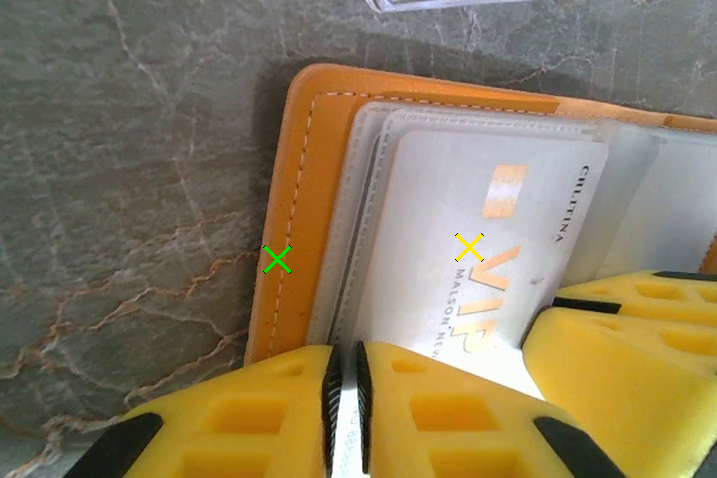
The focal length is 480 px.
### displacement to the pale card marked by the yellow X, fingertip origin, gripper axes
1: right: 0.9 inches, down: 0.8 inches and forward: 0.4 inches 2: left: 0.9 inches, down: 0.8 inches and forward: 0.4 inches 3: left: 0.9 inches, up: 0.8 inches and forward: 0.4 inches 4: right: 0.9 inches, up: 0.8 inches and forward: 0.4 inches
4

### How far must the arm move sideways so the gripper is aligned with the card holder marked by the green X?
Left: 0.5 inches.

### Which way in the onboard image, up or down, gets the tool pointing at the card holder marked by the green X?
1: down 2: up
2

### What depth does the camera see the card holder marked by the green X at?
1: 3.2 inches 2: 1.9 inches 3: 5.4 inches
1

